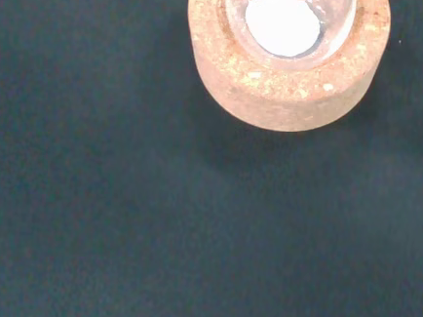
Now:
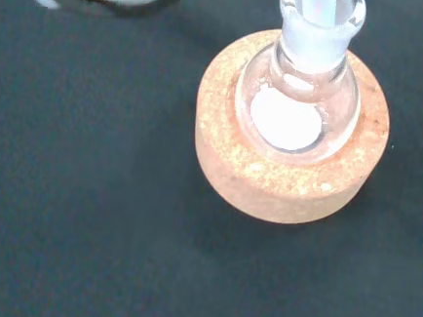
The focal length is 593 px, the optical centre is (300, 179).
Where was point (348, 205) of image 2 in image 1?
[357, 106]
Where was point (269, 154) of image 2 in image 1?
[267, 61]
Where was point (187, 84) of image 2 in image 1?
[180, 0]
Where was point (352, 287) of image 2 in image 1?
[367, 187]
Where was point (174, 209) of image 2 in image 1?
[181, 128]
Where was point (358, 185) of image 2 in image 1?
[363, 84]
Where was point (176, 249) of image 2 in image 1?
[188, 167]
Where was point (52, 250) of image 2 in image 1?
[67, 179]
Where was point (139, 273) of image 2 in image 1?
[154, 194]
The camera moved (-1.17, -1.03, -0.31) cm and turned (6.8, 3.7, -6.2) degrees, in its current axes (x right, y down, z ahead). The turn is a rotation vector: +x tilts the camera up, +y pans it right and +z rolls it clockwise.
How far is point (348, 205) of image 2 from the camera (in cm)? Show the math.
Match in image 1: (357, 106)
Lens distortion: small
Without the rotation = (357, 106) rotated by (-6.8, -3.7, 6.2) degrees = (322, 181)
Disparity in x = 322 - 348 = -26 px
Pixels from centre = 322 - 300 = 22 px
Depth = (focal length * move right - pixels from centre * move ahead) / disparity = (593 * (-1.17) - 22 * (-0.31)) / (-26) = (-693.81 - (-6.82)) / (-26) = -686.99 / (-26) = 26.4 cm
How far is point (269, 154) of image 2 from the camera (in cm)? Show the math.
Match in image 1: (267, 61)
Lens distortion: small
Without the rotation = (267, 61) rotated by (-6.8, -3.7, 6.2) degrees = (238, 127)
Disparity in x = 238 - 269 = -31 px
Pixels from centre = 238 - 300 = -62 px
Depth = (focal length * move right - pixels from centre * move ahead) / disparity = (593 * (-1.17) - (-62) * (-0.31)) / (-31) = (-693.81 - 19.22) / (-31) = -713.03 / (-31) = 23.0 cm
